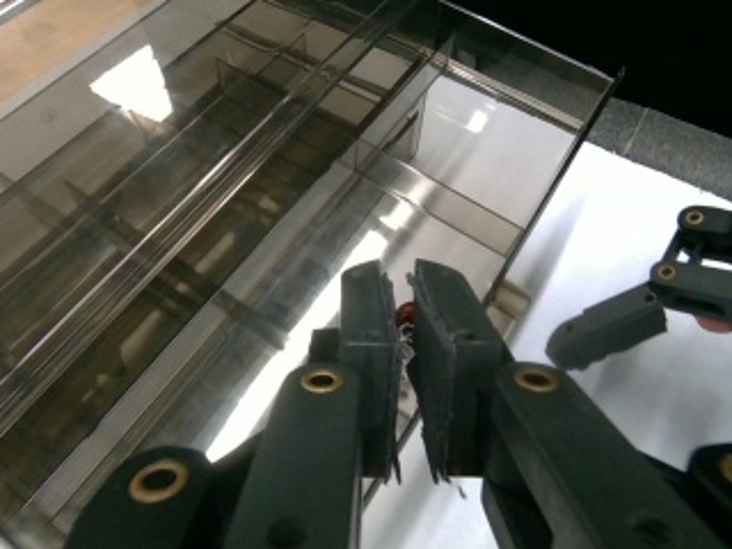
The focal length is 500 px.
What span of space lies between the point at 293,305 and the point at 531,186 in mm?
146

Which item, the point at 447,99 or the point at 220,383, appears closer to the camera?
the point at 220,383

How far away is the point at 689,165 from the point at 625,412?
116.9 cm

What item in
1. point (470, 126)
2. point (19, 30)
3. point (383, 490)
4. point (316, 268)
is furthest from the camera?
point (19, 30)

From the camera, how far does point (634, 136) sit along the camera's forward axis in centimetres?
119.8

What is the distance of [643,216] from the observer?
0.270 meters

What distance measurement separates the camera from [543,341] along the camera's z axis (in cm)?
23.3

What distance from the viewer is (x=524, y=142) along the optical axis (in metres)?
0.293

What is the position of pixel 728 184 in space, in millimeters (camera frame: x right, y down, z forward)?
(806, -202, 1132)

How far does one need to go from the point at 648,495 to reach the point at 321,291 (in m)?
0.198

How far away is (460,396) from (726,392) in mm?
210

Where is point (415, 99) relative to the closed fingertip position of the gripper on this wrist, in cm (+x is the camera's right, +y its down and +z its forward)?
(1.6, -8.3, 10.1)

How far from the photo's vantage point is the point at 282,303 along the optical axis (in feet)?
0.775

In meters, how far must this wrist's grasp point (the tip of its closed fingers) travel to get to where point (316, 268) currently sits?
0.136

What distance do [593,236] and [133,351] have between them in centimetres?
23.4

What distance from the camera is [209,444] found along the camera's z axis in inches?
8.02

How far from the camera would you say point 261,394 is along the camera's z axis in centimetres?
21.5

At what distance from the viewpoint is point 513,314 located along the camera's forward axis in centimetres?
15.1

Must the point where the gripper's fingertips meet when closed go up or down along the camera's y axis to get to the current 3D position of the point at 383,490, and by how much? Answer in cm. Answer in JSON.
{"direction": "down", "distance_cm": 7.9}

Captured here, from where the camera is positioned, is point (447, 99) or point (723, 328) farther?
point (447, 99)

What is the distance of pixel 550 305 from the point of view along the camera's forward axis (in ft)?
0.794

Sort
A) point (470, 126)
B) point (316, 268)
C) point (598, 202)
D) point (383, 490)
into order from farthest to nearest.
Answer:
point (470, 126) → point (598, 202) → point (316, 268) → point (383, 490)

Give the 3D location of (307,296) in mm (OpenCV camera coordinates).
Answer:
(-28, 10, 239)

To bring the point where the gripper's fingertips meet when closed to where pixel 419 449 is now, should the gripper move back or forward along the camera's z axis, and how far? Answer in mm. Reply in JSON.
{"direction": "forward", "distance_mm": 94}

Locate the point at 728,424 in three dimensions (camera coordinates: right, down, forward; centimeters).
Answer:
(15.5, 6.4, 21.8)

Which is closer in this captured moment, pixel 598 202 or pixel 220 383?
pixel 220 383

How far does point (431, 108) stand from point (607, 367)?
176 millimetres
